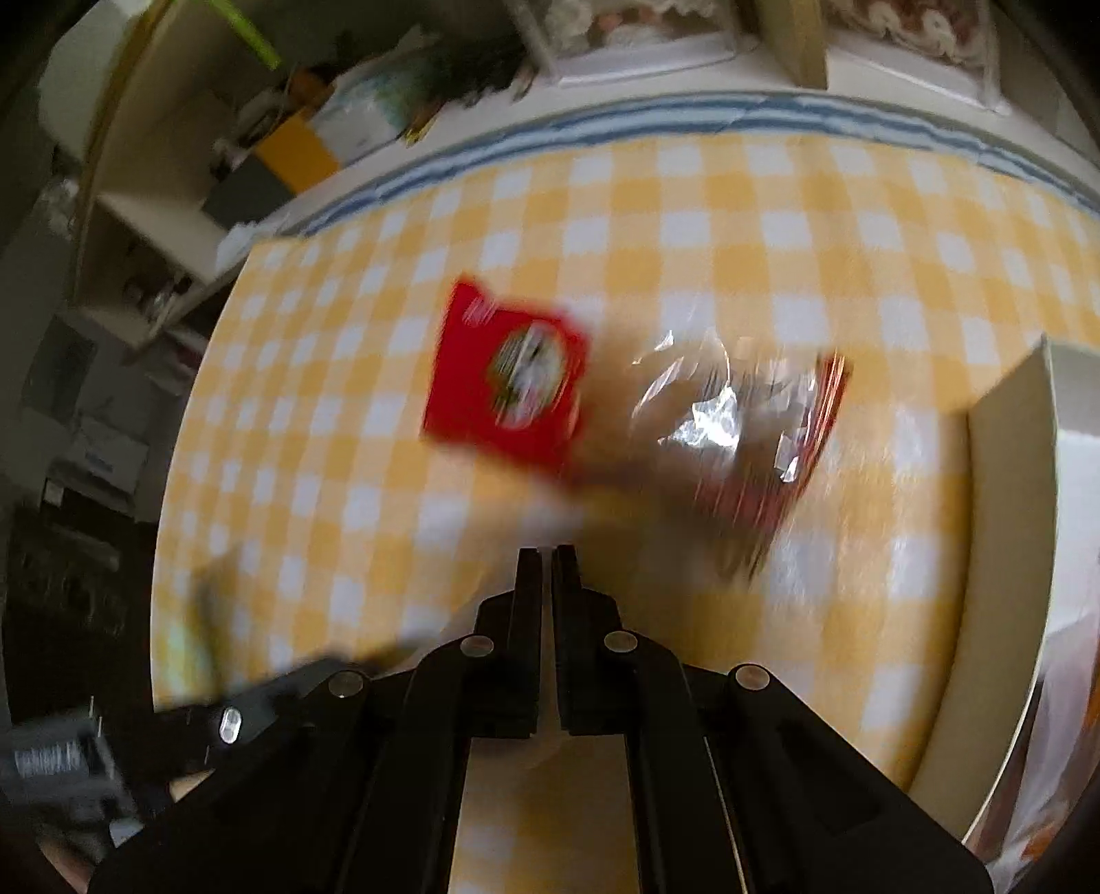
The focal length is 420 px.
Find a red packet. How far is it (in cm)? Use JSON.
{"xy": [509, 367], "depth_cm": 11.3}
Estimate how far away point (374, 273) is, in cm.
19.9
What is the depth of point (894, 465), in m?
0.09
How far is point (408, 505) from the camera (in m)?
0.15
